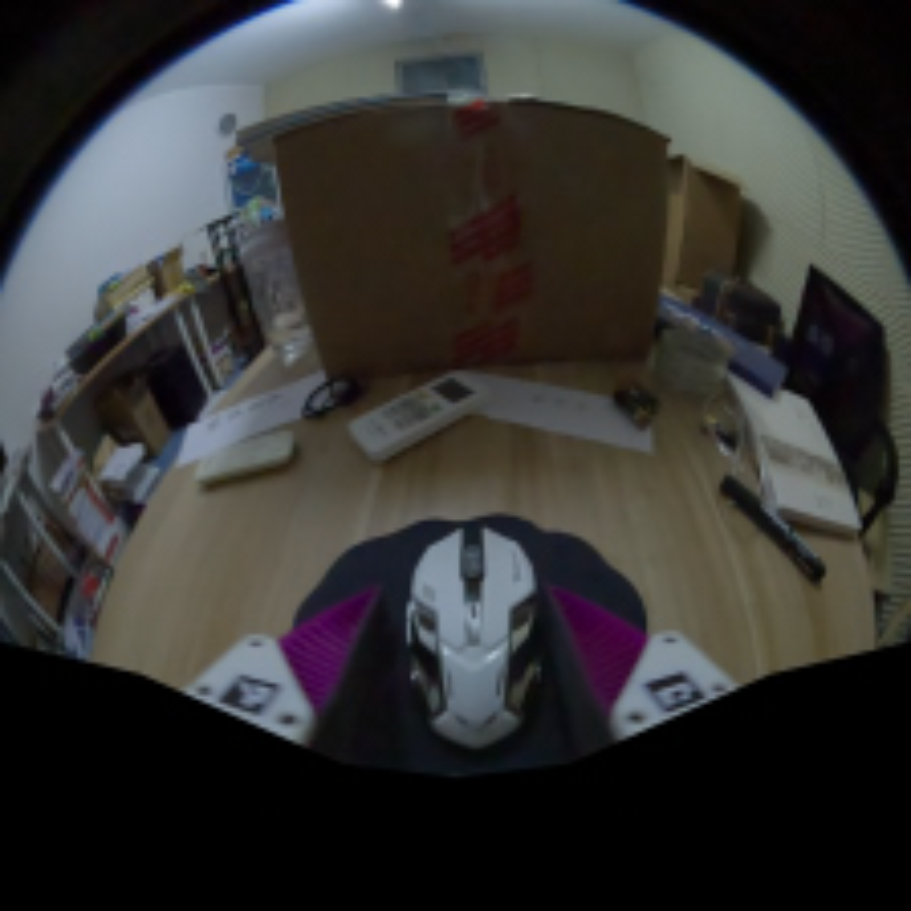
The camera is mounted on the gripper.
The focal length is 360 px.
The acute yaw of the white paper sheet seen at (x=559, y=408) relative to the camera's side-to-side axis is 26°.
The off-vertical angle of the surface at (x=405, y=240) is 1°.
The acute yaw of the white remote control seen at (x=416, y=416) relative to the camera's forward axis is 56°.
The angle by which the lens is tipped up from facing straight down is 47°.
